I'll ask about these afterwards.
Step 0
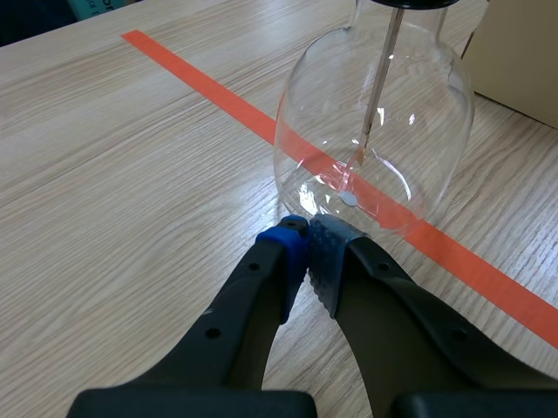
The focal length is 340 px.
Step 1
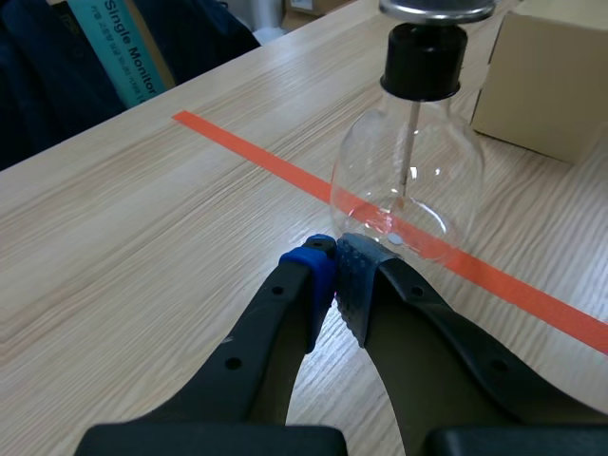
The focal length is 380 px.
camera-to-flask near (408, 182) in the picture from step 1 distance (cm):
20.8
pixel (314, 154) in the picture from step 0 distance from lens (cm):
16.0
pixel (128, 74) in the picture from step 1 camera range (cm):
49.3
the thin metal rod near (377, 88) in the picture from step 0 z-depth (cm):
13.6
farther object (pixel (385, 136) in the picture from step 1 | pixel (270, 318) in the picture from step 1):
pixel (385, 136) in the picture from step 1
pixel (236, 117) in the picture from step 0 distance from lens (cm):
26.0
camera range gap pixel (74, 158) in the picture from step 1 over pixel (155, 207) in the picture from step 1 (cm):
6.2
